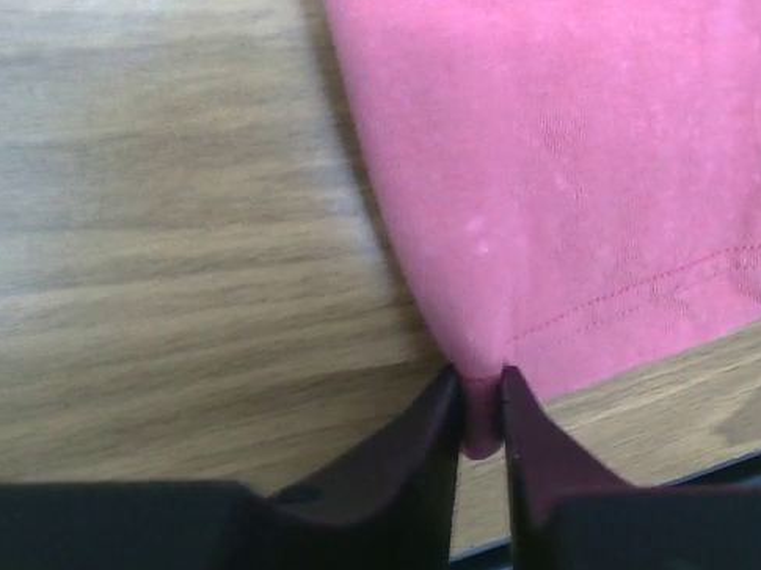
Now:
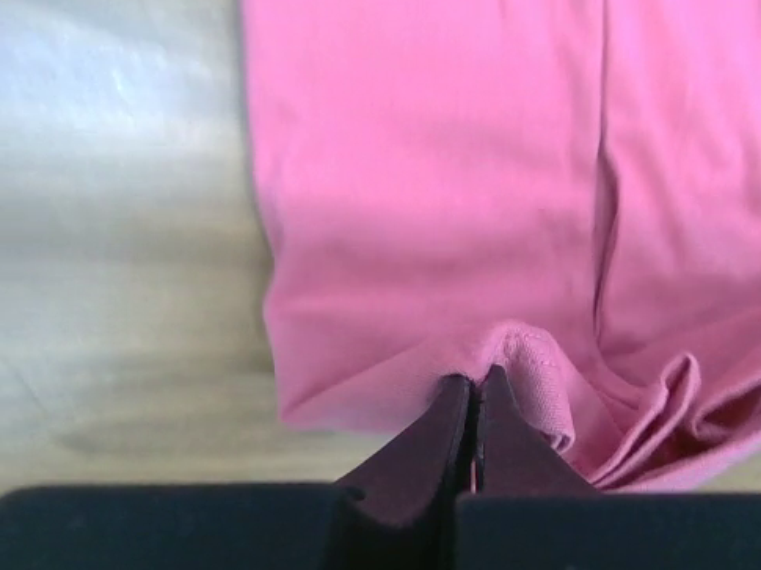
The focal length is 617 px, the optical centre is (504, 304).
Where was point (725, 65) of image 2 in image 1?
out of view
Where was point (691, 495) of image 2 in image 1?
on the gripper
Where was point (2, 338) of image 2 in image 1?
out of view
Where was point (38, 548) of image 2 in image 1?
on the gripper
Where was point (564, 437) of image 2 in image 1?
moved
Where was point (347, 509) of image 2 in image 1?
on the gripper
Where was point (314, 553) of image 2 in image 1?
on the gripper
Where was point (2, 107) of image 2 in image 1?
out of view
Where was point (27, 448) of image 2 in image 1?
out of view
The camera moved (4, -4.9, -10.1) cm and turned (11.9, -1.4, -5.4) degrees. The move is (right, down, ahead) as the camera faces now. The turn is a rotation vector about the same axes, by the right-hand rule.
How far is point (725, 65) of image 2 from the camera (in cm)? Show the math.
In image 1: out of view, so can't triangulate
Estimated depth ≈ 26.9 cm
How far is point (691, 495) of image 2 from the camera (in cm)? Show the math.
In image 1: it moves with the camera, so can't triangulate
Estimated depth ≈ 3.3 cm
